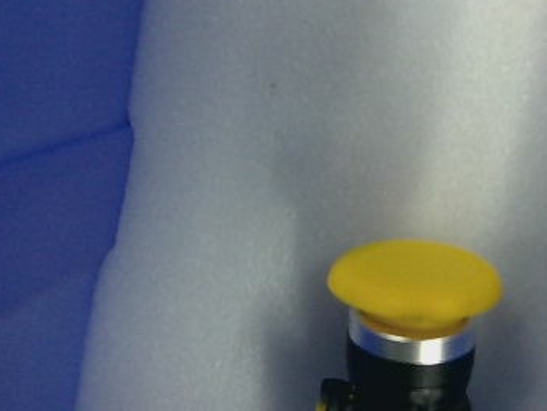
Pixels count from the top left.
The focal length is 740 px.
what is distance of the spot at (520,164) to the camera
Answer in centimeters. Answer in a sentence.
From the lens, the spot at (520,164) is about 17.6 cm away.

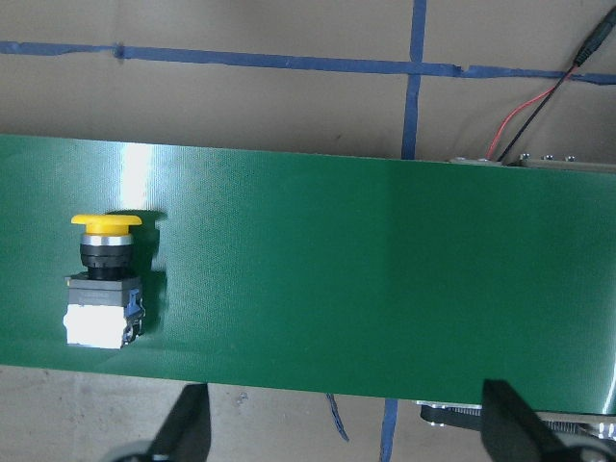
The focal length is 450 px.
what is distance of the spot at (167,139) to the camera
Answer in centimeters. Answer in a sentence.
From the lens, the spot at (167,139) is about 35.6 cm away.

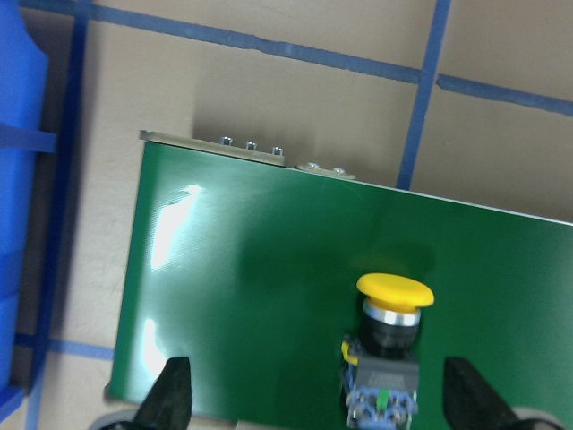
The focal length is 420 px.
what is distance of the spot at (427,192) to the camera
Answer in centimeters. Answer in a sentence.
From the lens, the spot at (427,192) is about 30.0 cm away.

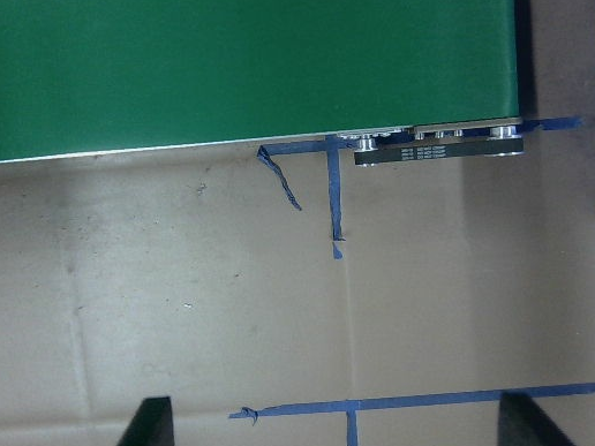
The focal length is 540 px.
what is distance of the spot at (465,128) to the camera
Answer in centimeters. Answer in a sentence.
From the lens, the spot at (465,128) is about 38.7 cm away.

